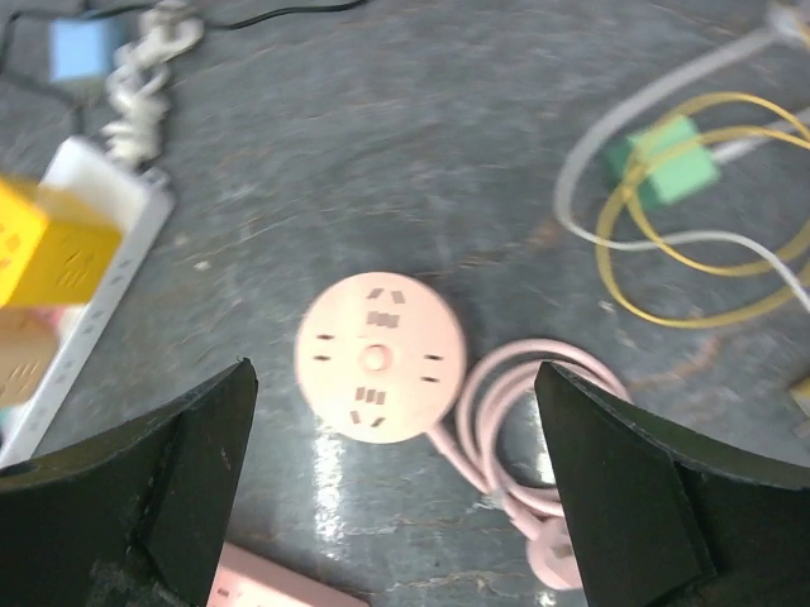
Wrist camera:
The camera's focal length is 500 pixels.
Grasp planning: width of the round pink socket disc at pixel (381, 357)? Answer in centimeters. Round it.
I'd estimate 10cm.
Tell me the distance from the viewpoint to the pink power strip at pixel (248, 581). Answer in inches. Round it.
Maybe 12in.
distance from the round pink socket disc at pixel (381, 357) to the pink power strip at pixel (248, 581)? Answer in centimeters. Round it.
17cm
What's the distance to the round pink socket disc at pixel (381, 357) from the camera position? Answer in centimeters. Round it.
29cm.
